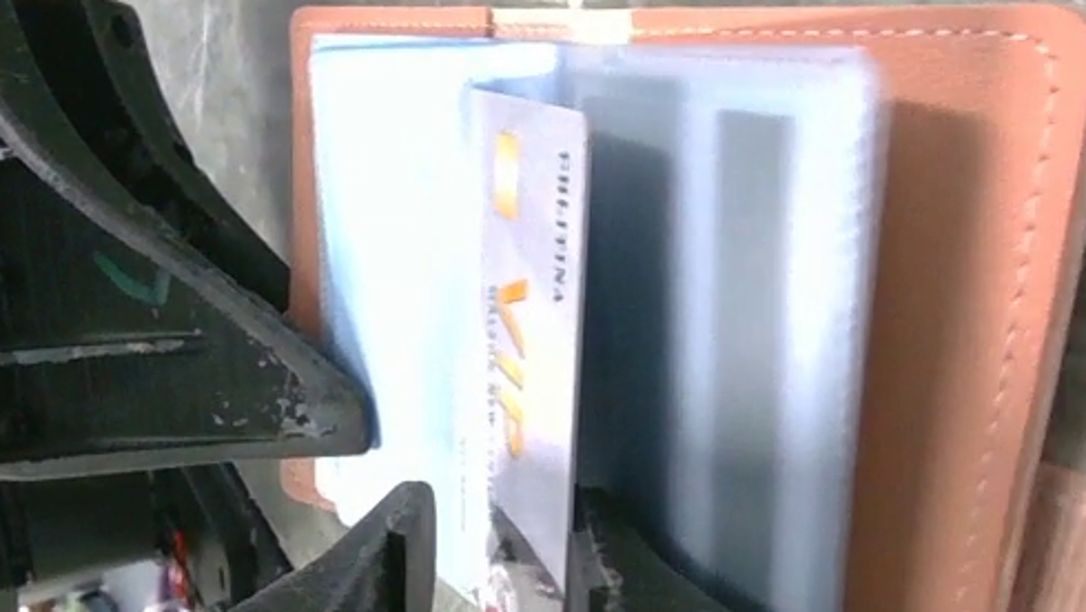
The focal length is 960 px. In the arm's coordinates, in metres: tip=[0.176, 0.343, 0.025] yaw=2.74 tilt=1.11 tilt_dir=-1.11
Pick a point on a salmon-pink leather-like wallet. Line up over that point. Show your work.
Salmon-pink leather-like wallet: at (965, 307)
Spot straight below the gripper: (597, 488)
Gap right in the image: about 0.068 m
Gap up in the image: about 0.041 m
Image right, in the arm's axes = (cos(yaw), sin(yaw)) = (cos(2.74), sin(2.74)) = (-0.920, 0.391)
Image up, in the arm's axes = (-sin(yaw), cos(yaw)) = (-0.391, -0.920)
Move = gap right * image right + gap up * image up = 0.068 * (-0.920, 0.391) + 0.041 * (-0.391, -0.920) = (-0.079, -0.011) m
Goal = tip + move = (0.176, 0.343) + (-0.079, -0.011) = (0.097, 0.332) m
Length of the move = sqrt((-0.079)^2 + (-0.011)^2) = 0.080 m
Lined up before moving (within 0.02 m)? 0.080 >= 0.02, so no
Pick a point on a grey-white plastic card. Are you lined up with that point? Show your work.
Grey-white plastic card: at (521, 307)
Spot straight below the gripper: (597, 488)
Gap right in the image: about 0.020 m (measured parallel to the ground, though from here the point appears left of the landing spot)
Gap up in the image: about 0.036 m
Image right, in the arm's axes = (cos(yaw), sin(yaw)) = (cos(2.74), sin(2.74)) = (-0.920, 0.391)
Image up, in the arm's axes = (-sin(yaw), cos(yaw)) = (-0.391, -0.920)
Move = gap right * image right + gap up * image up = 0.020 * (-0.920, 0.391) + 0.036 * (-0.391, -0.920) = (-0.032, -0.025) m
Goal = tip + move = (0.176, 0.343) + (-0.032, -0.025) = (0.144, 0.318) m
Length of the move = sqrt((-0.032)^2 + (-0.025)^2) = 0.041 m
Lined up (within 0.02 m)? 0.041 >= 0.02, so no
